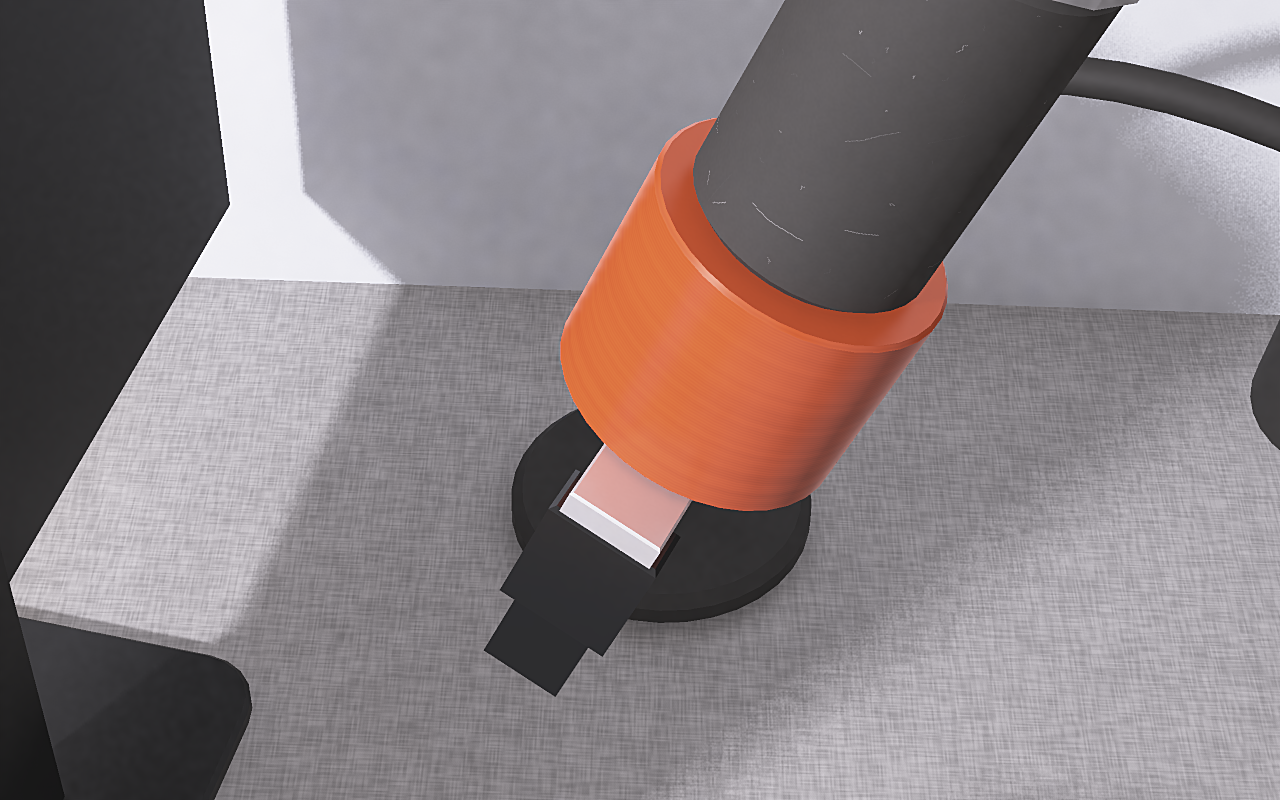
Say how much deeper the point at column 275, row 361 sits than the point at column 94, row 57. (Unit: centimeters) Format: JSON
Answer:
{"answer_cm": 23.0}
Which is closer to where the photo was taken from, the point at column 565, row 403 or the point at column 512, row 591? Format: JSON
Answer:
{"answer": "point at column 512, row 591"}
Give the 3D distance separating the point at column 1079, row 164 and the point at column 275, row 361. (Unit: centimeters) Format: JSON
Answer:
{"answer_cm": 39.9}
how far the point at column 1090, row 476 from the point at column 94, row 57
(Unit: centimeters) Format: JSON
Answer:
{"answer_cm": 48.8}
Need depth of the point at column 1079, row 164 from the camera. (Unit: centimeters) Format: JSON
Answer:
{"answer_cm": 103.0}
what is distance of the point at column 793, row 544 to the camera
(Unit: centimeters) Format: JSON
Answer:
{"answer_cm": 94.9}
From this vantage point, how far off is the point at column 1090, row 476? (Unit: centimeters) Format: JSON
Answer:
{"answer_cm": 100.7}
